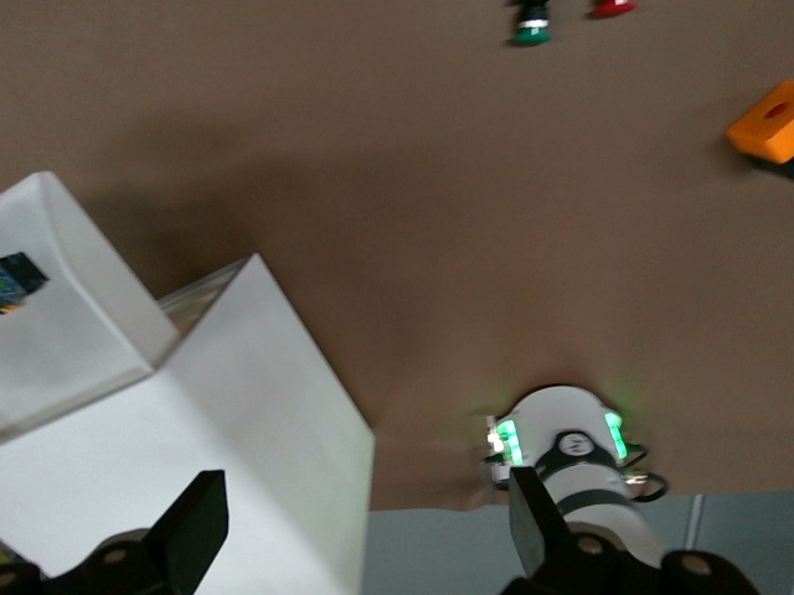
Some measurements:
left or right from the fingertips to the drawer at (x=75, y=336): left
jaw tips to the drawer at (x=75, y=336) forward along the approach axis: 305 millimetres
